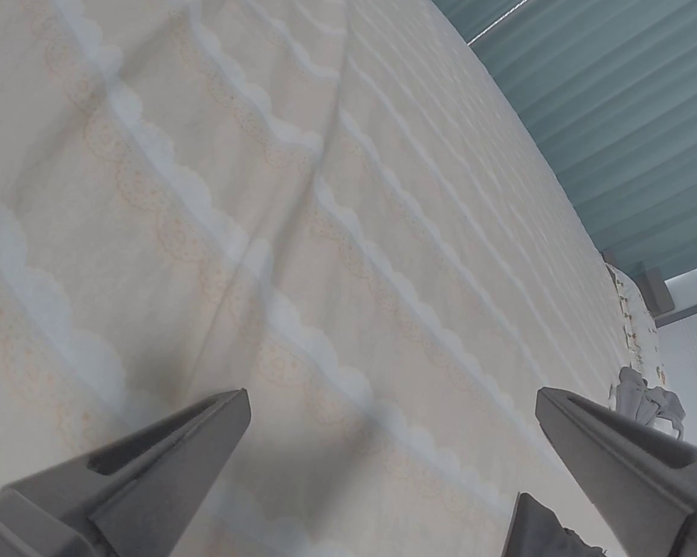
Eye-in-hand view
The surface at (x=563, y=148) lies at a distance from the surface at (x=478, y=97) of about 98 centimetres.
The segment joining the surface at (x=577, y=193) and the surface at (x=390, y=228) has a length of 161 centimetres.
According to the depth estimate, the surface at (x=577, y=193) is 130 centimetres from the camera.
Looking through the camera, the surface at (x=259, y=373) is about 13 centimetres away.
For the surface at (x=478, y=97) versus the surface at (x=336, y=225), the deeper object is the surface at (x=478, y=97).
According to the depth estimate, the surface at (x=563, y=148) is 121 centimetres from the camera.
